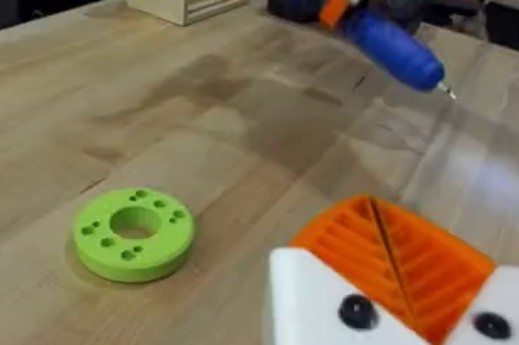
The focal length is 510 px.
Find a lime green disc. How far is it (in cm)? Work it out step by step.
Pixel: (133, 225)
Opposite edges: (73, 235), (193, 235)
Apparent size = 193 - 73 = 120 px
Physical size: about 8.6 cm
Depth = focal length * physical size / apparent size = 510 * 8.6 / 120 = 36.5 cm
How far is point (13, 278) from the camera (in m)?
0.351
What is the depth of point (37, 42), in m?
0.651
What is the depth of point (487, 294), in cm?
12.4
